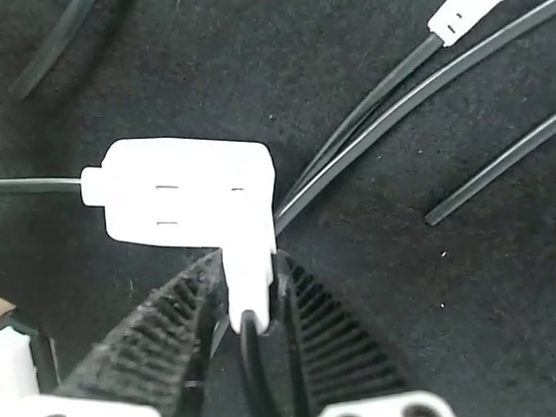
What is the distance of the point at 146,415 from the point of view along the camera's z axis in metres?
0.076

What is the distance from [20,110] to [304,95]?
91 mm

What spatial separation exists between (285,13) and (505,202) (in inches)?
3.51

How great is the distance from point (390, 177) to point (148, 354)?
9.1cm

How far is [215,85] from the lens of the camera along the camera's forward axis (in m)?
0.137

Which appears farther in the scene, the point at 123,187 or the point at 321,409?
the point at 123,187

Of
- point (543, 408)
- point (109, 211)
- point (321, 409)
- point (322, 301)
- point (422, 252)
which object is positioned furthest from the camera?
point (543, 408)

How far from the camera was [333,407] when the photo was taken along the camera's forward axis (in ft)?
0.258

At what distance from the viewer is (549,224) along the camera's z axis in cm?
14.7

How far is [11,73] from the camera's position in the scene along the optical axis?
0.140 meters

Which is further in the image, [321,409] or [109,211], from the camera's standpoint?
[109,211]

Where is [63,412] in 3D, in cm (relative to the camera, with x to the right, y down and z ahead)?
(-3.6, 3.4, 7.6)

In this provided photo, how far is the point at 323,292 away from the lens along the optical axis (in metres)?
0.112

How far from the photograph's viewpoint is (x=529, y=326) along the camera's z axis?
0.162 m

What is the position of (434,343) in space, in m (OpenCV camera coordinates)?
(0.058, 0.050, 0.168)

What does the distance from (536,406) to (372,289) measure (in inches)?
3.26

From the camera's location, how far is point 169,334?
3.78 inches

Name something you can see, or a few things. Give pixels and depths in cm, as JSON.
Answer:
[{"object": "white two-prong plug", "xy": [249, 278], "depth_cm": 12.6}, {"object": "white outlet socket", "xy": [177, 206], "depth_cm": 12.8}]
